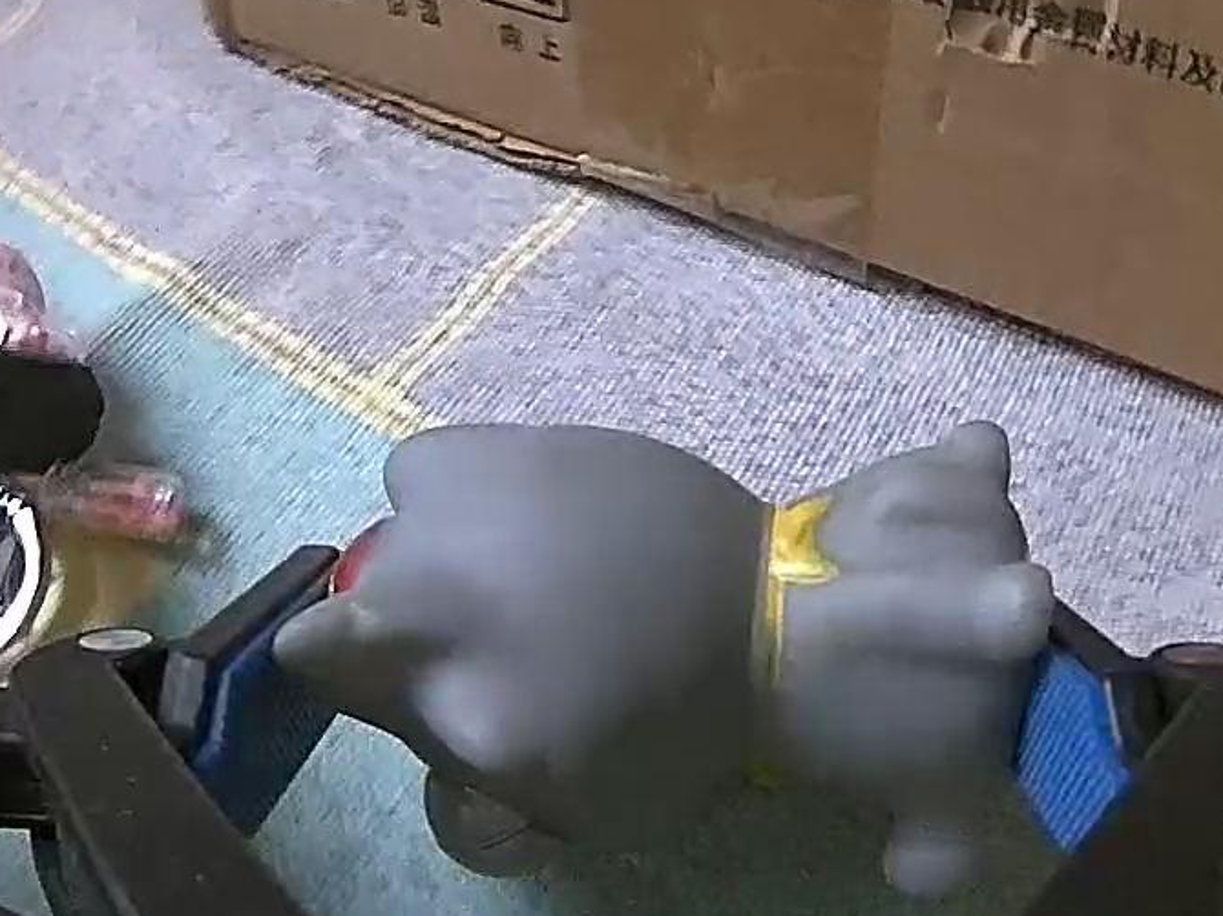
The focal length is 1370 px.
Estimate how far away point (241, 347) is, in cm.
22.6
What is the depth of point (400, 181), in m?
0.255
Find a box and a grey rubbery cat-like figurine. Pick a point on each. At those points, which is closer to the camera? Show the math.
Box: pixel (1121, 128), depth ~ 18.6 cm
Grey rubbery cat-like figurine: pixel (583, 623), depth ~ 11.3 cm
Depths: 11.3 < 18.6
Closer: grey rubbery cat-like figurine
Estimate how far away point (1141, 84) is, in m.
0.180
